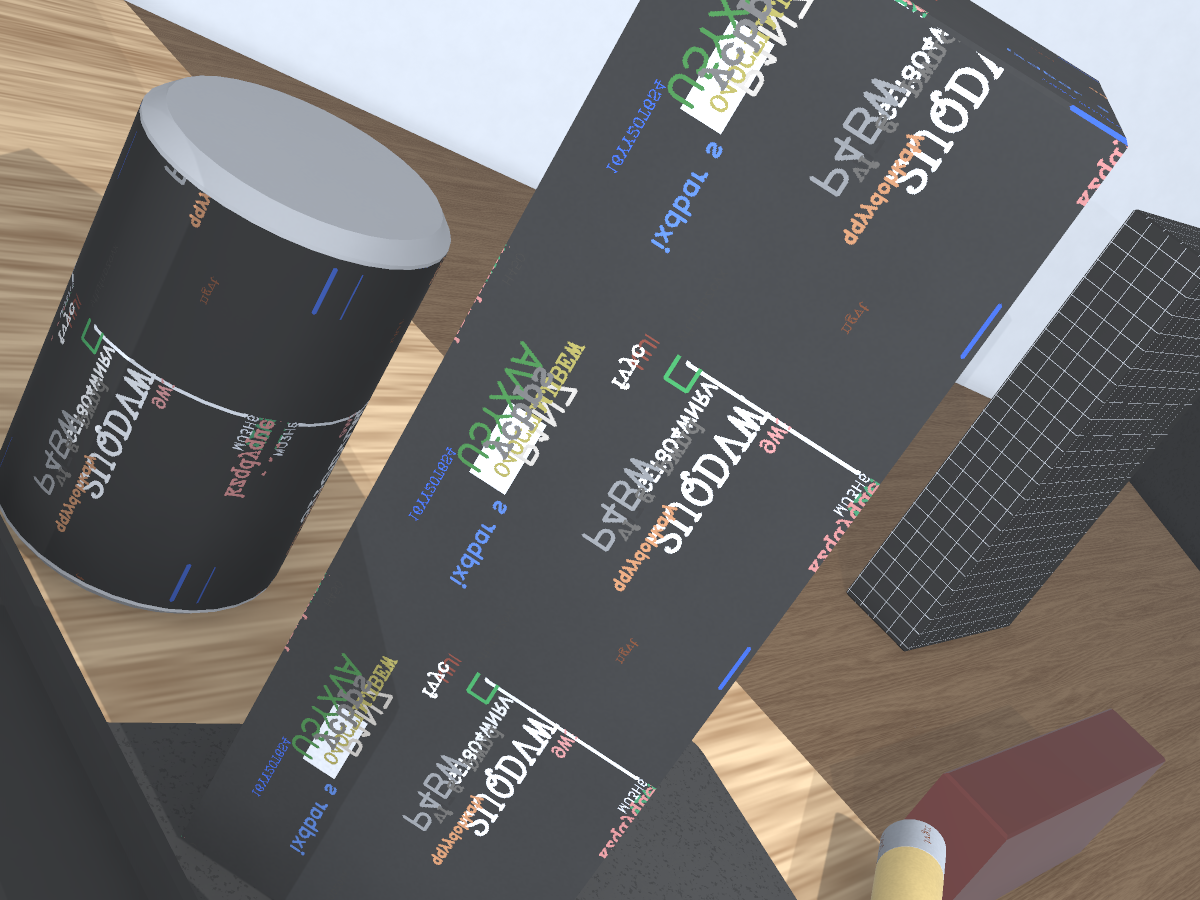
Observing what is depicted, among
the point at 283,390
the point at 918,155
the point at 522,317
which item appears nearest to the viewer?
the point at 918,155

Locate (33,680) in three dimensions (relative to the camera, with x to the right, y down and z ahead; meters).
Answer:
(-0.119, 0.048, 0.311)

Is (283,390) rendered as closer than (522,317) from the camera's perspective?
No

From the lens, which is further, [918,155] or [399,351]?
[399,351]

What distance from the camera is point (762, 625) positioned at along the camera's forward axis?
0.251m

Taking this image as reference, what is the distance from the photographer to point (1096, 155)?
21.2 centimetres

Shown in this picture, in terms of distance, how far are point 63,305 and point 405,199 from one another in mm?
81

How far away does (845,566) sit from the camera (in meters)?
2.866

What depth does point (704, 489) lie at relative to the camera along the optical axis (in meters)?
0.245

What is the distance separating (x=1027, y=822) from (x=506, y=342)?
186.1cm

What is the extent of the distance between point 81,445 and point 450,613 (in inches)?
4.50

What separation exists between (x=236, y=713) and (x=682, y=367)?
15.9 centimetres

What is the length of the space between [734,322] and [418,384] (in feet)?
0.974

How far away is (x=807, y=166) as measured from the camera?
0.733 ft

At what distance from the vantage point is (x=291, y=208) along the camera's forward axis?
1.000 ft

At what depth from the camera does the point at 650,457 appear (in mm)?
246

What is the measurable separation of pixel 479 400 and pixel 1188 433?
4297 millimetres

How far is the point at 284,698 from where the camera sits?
0.282 m

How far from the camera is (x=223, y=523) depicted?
1.121 feet

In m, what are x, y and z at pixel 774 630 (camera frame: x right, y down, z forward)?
(0.295, 0.305, 2.512)

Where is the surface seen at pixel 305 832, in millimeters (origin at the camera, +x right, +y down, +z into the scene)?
(-58, 75, 291)

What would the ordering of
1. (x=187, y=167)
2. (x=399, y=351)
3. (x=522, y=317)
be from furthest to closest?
(x=399, y=351), (x=187, y=167), (x=522, y=317)

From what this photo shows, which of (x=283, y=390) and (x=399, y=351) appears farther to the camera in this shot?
(x=399, y=351)
